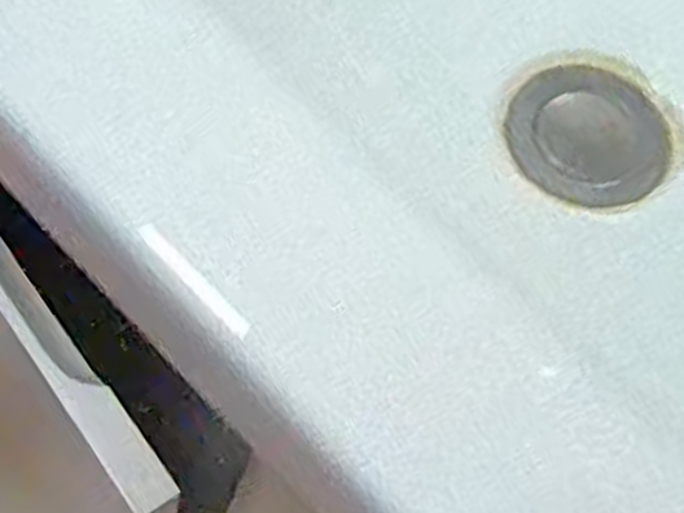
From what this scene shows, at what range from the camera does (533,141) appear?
38.5 centimetres

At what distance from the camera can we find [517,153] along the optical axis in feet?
1.256

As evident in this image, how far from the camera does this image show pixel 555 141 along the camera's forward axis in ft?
1.265

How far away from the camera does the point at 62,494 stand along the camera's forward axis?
0.916 meters

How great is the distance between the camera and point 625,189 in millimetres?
383

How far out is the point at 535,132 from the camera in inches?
15.16

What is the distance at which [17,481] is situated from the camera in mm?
910
